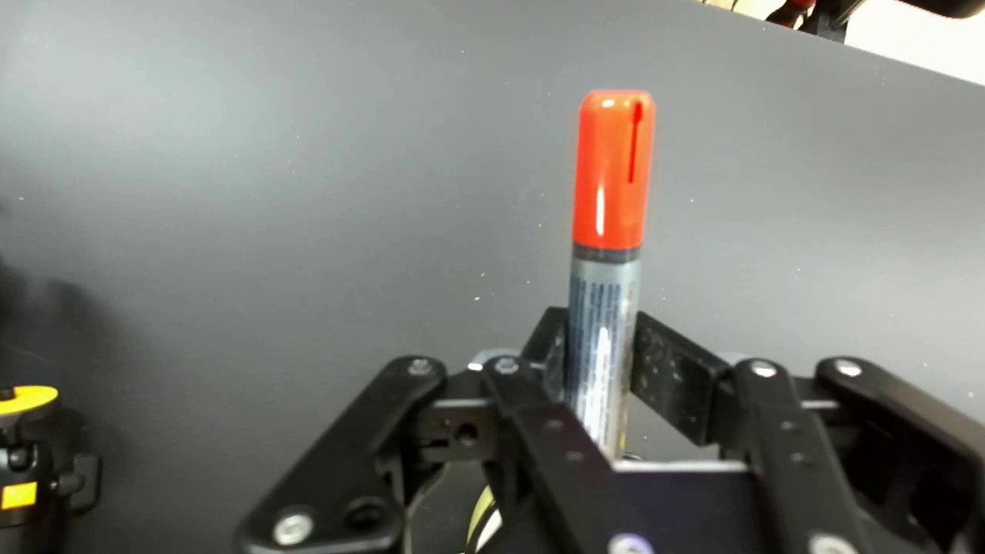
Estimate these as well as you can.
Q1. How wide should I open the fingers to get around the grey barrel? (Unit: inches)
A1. 0.7 inches

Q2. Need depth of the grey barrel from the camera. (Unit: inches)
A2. 5.8 inches

